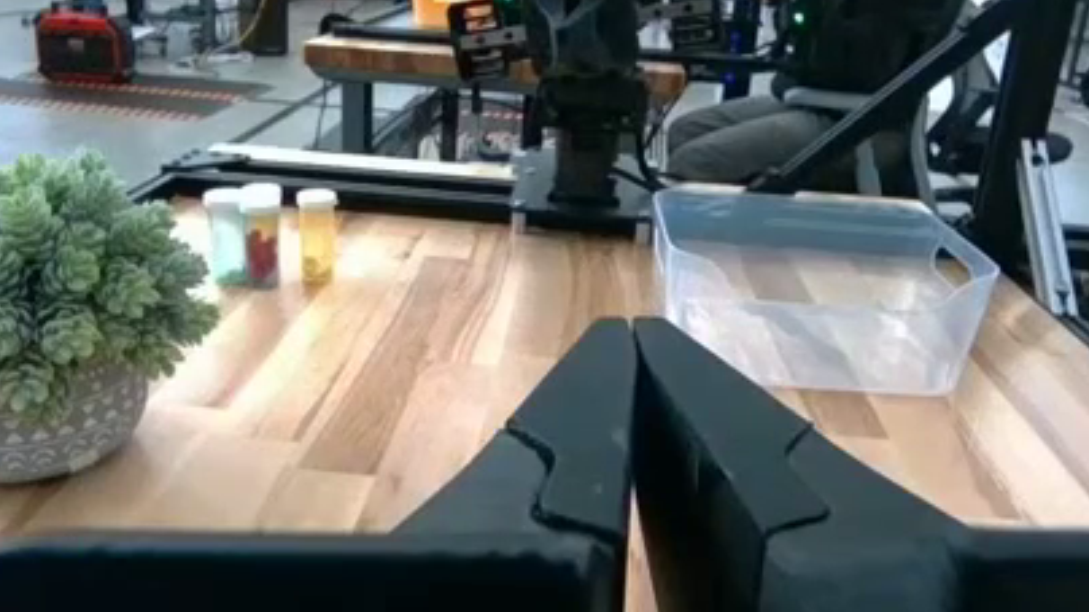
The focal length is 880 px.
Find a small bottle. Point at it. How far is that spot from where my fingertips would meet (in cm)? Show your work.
Where the fingertips would meet: at (644, 362), depth ≈ 11.0 cm
Small bottle: at (316, 200), depth ≈ 61.2 cm
Ahead = object depth − fingertip depth = 61.2 − 11.0 = 50.2 cm
Right of the fingertips ≈ -18.3 cm
Down from the fingertips ≈ -2.5 cm
Distance = √(ahead² + right² + down²) = √(50.2² + (-18.3)² + (-2.5)²) = 53.5 cm
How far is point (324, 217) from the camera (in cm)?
61.3
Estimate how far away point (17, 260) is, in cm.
32.4
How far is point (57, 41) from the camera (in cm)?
466.0
